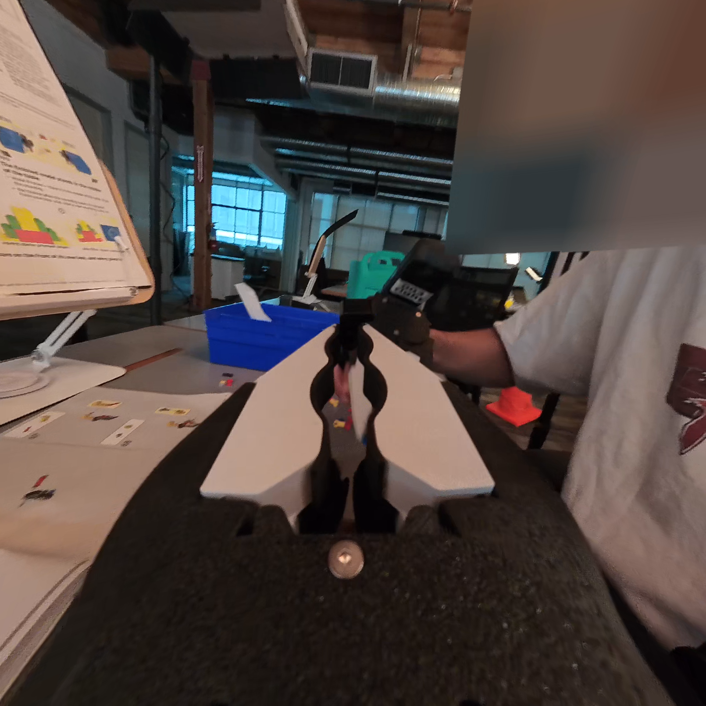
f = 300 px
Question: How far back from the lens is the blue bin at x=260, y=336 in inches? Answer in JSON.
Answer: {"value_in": 22}

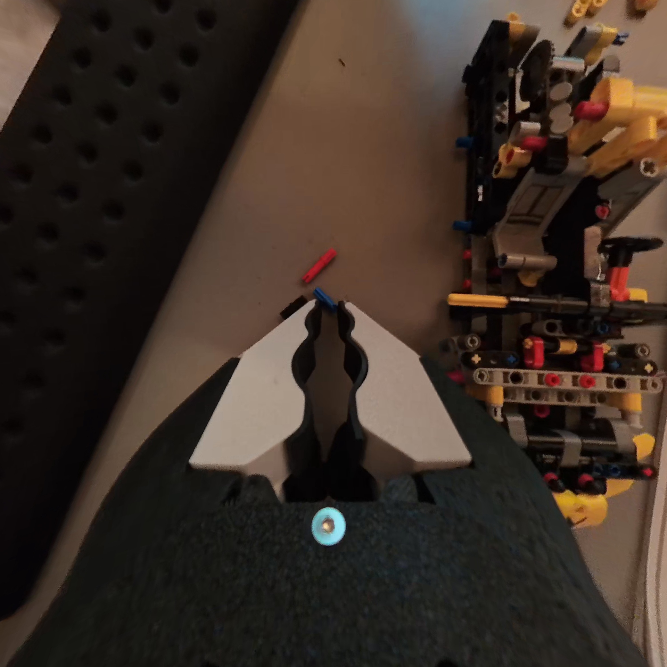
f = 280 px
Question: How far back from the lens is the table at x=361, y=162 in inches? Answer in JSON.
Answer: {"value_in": 6}

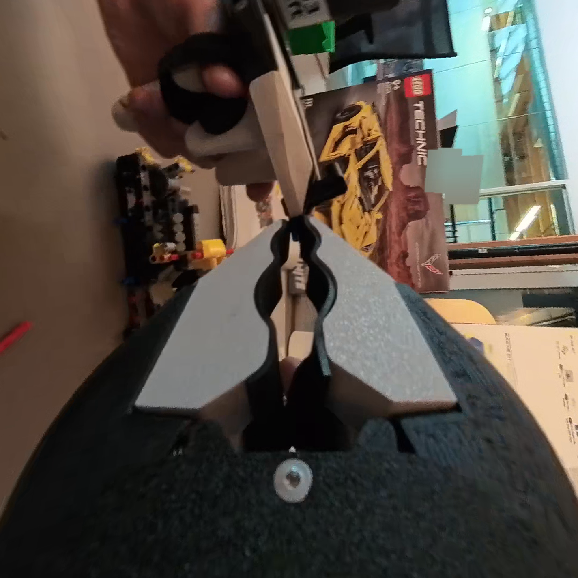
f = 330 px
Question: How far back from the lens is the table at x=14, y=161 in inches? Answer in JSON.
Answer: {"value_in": 8}

